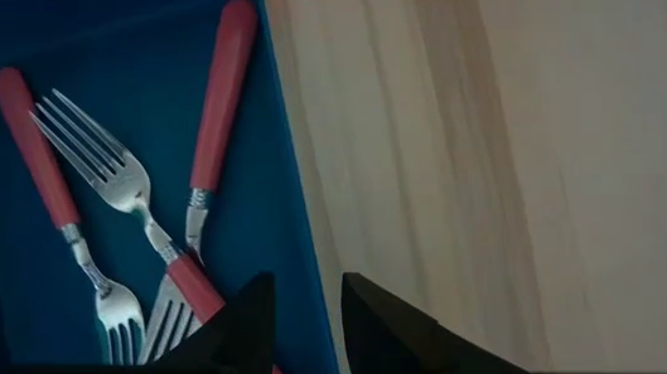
Question: Along the approach vector, what's the offset from the TCP to the blue tray @ (291, 181), in inches?
Answer: 3.8 inches more.

